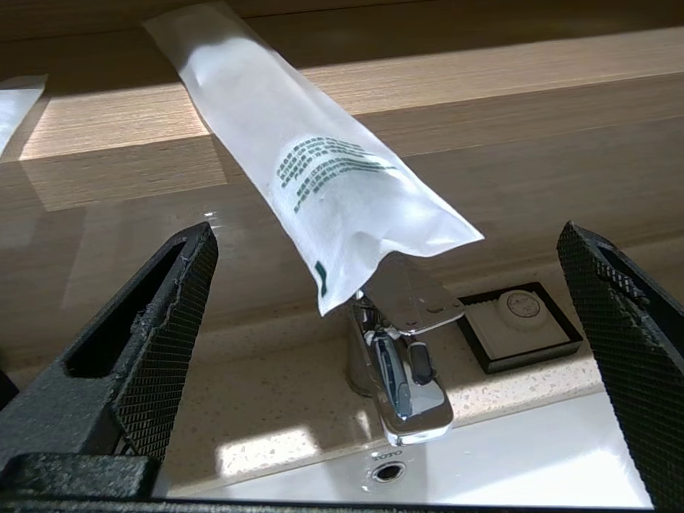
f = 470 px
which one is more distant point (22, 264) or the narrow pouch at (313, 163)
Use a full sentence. Measured from the camera, the farther of point (22, 264) and the narrow pouch at (313, 163) is point (22, 264).
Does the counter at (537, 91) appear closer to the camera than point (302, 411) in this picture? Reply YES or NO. YES
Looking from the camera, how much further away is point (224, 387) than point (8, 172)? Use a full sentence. Along the optical axis, point (224, 387) is offset behind point (8, 172) by 11.0 inches.
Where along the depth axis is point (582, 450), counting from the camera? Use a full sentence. Relative to the camera, point (582, 450) sits at a depth of 18.5 inches.
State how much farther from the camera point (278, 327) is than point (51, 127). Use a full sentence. Compared with point (51, 127), point (278, 327) is farther from the lens by 10.9 inches.
